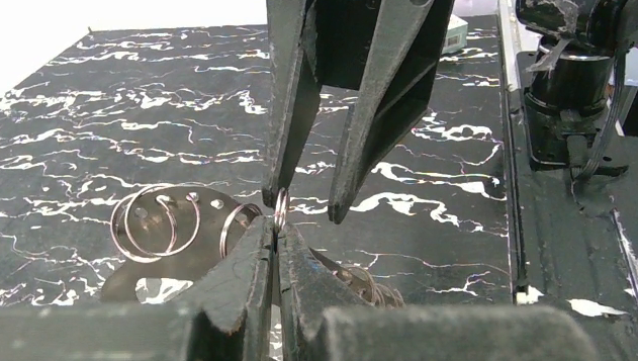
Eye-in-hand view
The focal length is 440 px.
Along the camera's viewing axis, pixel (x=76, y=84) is 62.5 centimetres out.
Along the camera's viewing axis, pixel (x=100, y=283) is 33.8 centimetres out.
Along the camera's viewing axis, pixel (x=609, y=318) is 28.1 centimetres out.
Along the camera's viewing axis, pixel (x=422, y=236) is 34.2 centimetres out.
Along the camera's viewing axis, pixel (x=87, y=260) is 35.8 centimetres out.
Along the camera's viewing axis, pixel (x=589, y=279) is 30.2 centimetres out.
